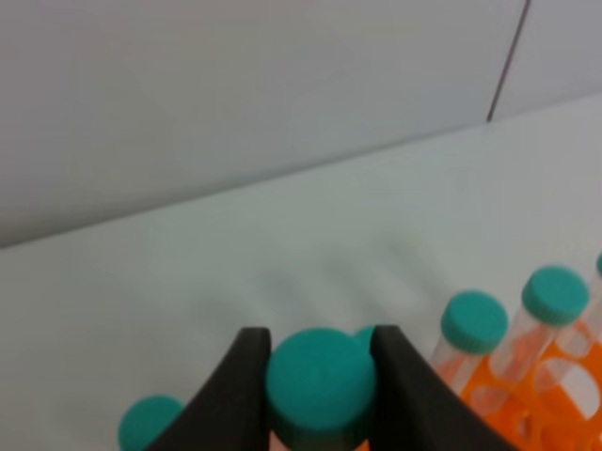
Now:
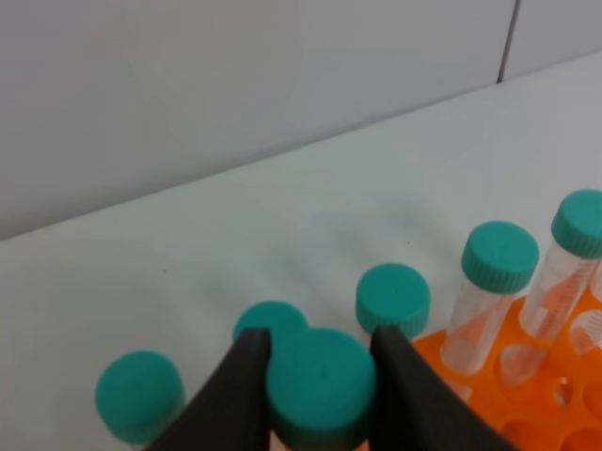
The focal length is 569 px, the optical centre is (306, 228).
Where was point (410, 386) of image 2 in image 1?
on the gripper
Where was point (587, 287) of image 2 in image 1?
[551, 341]
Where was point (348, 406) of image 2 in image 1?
moved
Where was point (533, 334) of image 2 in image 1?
[501, 376]
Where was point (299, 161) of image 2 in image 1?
[298, 186]
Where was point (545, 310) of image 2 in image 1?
[512, 359]
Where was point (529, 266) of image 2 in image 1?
[498, 334]
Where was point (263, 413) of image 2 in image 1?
on the gripper
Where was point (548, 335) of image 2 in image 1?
[514, 379]
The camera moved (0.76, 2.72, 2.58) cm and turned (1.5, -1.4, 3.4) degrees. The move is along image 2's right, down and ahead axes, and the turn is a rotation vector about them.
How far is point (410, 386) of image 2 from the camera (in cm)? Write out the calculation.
Same point in image 1: it moves with the camera, so can't triangulate
Estimated depth: about 9.4 cm
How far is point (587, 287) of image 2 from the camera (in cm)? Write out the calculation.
Same point in image 1: (551, 341)
Lens distortion: small
Corrected for the turn = (551, 341) rotated by (-1.5, 1.4, -3.4) degrees = (576, 342)
Shift in y = 342 - 287 = 55 px
Pixels from centre = 342 - 228 = 114 px
Depth = (focal length * move down - pixels from centre * move ahead) / shift = (569 * 2.72 - 114 * 2.58) / 55 = (1547.68 - 294.12) / 55 = 1253.56 / 55 = 22.8 cm
